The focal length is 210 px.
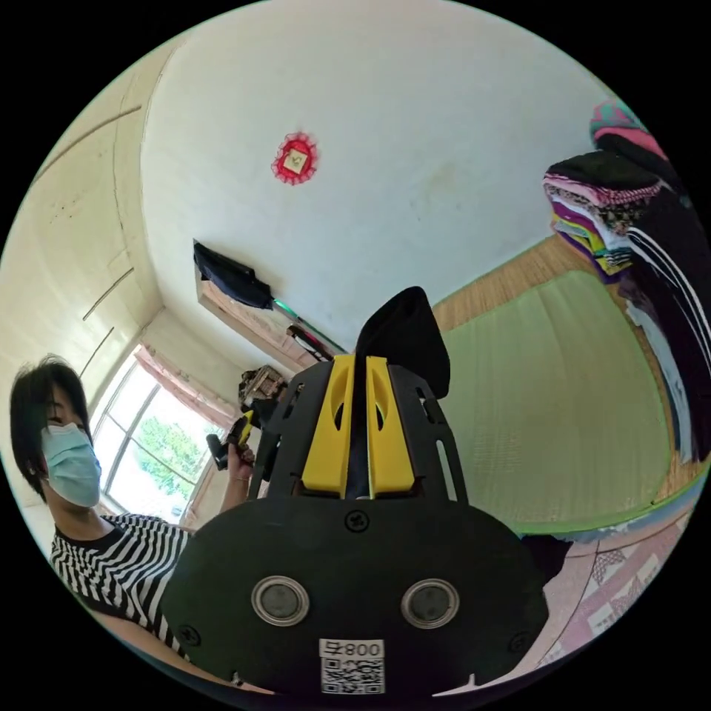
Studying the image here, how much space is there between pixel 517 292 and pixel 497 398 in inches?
17.79

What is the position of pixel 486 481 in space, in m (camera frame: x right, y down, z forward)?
(0.320, 0.292, 0.406)

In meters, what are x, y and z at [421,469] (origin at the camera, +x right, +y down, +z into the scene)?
(0.021, 0.035, 0.062)

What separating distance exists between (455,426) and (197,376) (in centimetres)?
380.0

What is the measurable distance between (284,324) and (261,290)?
1.401 feet

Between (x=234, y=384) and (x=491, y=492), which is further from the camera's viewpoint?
(x=234, y=384)

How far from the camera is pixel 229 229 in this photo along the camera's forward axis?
112.1 centimetres

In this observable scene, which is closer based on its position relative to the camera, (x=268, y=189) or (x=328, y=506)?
(x=328, y=506)

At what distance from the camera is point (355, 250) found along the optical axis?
1.032 meters

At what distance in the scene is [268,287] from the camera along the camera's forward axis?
1513 millimetres

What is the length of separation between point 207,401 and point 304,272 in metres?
2.979

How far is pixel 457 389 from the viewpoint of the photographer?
672 mm

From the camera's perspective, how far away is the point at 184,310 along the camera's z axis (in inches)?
99.27

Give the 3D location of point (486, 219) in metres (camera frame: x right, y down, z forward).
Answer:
(0.556, -0.622, 0.662)

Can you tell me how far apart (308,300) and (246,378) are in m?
2.088

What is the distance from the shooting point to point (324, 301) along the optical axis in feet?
4.686

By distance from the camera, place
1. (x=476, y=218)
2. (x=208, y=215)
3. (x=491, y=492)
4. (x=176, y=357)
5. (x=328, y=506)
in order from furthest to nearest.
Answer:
(x=176, y=357) → (x=208, y=215) → (x=476, y=218) → (x=491, y=492) → (x=328, y=506)

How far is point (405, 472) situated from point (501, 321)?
2.635 feet

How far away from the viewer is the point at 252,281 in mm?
1466

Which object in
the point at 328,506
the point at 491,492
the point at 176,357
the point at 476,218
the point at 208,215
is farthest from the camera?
the point at 176,357

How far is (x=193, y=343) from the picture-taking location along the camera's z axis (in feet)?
9.606

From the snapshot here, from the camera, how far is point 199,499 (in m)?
2.687
